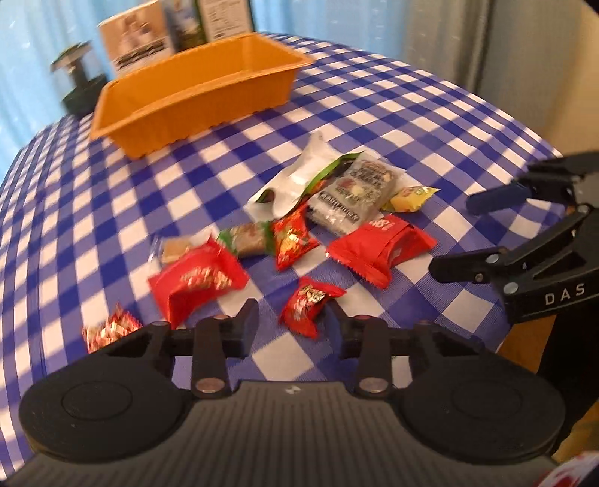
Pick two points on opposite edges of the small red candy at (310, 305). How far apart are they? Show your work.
True size: about 3.6 cm
Opposite edges: (295, 333), (324, 282)
Size in the image = sqrt((324 - 295)^2 + (333 - 282)^2) = 59 px
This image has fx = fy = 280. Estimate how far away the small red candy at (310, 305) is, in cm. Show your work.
Depth = focal length * true size / size in the image = 280 * 3.6 / 59 = 17.1 cm
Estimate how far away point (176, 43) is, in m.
0.47
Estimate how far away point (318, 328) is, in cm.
16.3
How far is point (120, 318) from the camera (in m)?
0.16
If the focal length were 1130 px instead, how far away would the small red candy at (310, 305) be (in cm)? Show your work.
Depth = focal length * true size / size in the image = 1130 * 3.6 / 59 = 68.9 cm
